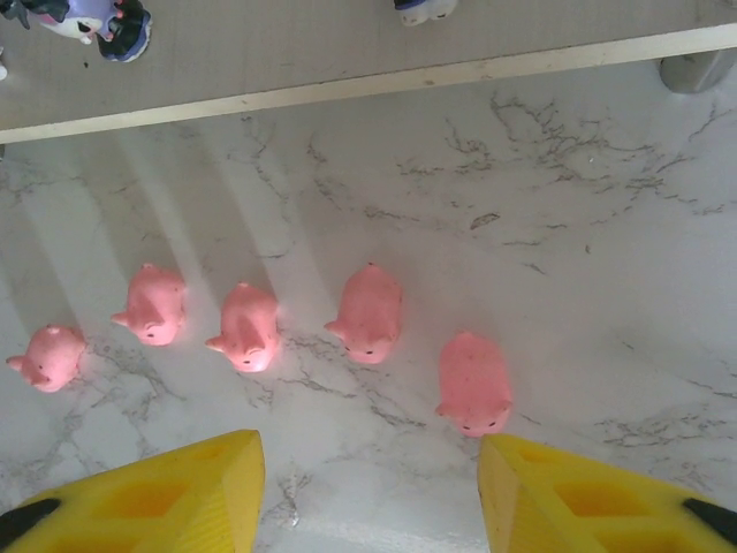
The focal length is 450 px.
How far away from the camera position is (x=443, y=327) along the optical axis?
226 millimetres

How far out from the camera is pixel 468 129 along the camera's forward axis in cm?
22.7

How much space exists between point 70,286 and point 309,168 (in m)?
0.197

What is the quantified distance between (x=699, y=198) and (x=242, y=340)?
0.222 metres

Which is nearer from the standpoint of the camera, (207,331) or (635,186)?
(635,186)

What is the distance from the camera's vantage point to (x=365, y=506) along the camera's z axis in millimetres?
235

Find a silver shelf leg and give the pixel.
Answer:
(697,72)

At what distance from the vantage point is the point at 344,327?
8.49 inches

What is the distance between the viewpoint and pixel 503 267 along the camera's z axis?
8.57 inches

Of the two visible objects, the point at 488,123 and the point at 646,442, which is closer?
the point at 646,442

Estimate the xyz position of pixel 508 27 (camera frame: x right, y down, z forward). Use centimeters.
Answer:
(5.0, -8.9, 15.9)

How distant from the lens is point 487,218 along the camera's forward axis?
222 millimetres

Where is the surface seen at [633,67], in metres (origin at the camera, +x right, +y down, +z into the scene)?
(0.120, -0.096, 0.203)

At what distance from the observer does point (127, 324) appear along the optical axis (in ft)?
0.864

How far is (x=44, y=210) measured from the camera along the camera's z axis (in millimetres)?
330

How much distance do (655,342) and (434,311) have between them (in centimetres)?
9.8

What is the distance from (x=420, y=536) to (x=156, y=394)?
180 millimetres

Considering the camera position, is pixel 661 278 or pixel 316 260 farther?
pixel 316 260
